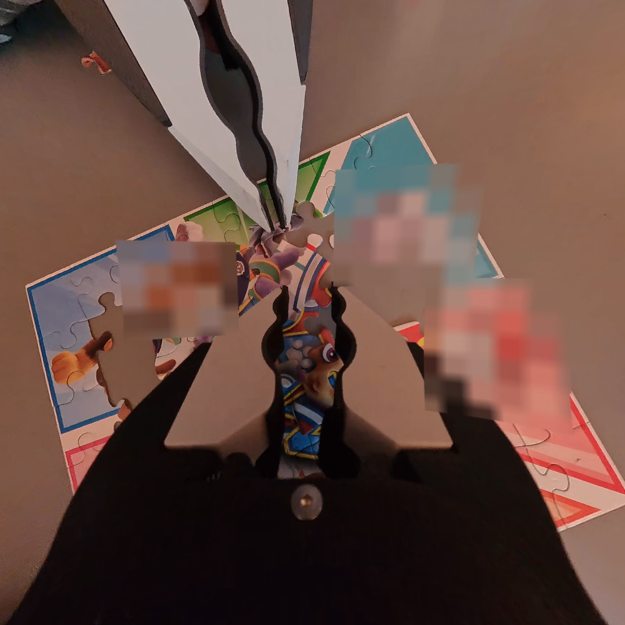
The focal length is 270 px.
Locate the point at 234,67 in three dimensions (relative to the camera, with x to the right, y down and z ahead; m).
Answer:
(-0.038, -0.117, 0.131)

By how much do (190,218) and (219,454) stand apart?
0.503 feet

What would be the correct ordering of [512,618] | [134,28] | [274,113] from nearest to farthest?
1. [512,618]
2. [134,28]
3. [274,113]

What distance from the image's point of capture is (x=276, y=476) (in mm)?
141

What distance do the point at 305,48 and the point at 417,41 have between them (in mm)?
115

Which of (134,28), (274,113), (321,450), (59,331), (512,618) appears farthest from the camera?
(59,331)

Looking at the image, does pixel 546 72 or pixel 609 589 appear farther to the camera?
pixel 546 72

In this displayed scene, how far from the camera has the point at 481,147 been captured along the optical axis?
0.16m

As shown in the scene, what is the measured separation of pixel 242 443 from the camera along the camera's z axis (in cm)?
6.5

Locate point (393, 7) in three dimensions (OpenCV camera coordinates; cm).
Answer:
(5.3, -20.2, 18.2)

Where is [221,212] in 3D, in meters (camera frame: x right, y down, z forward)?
(-0.057, -0.062, 0.169)

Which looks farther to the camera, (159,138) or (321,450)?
(159,138)

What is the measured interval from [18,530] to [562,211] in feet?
1.15

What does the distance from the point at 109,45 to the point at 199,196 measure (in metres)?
0.08

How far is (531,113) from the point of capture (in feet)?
0.53

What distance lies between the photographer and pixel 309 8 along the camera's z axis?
107mm

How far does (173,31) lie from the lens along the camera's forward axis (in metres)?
0.10

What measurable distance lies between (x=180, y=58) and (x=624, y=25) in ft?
0.84

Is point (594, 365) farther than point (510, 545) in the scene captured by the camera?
Yes

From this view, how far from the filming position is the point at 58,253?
0.571 ft

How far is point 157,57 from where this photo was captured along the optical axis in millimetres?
100

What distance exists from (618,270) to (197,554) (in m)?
0.21

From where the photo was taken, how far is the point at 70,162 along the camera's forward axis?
0.18 metres
